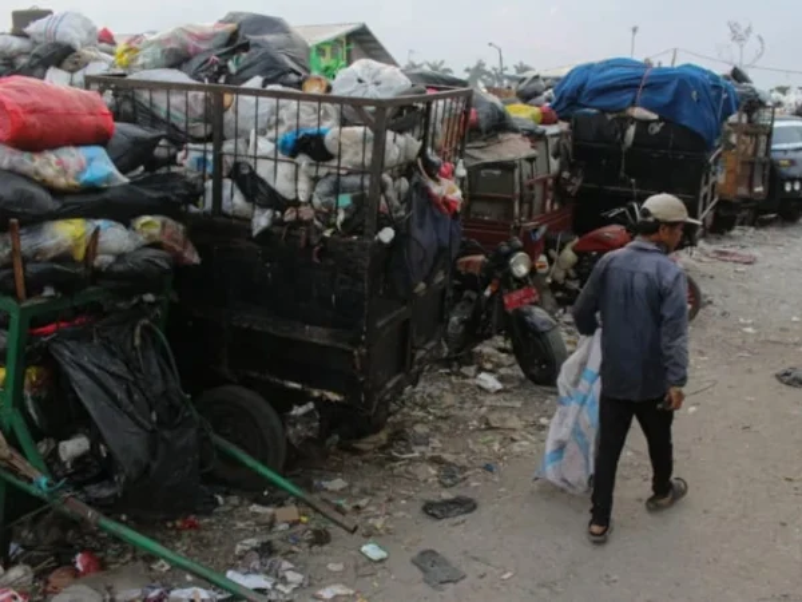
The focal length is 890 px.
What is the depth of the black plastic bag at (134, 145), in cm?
419.5
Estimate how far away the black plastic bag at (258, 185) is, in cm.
431.6
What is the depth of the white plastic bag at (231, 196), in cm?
443.0
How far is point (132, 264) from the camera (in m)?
3.842
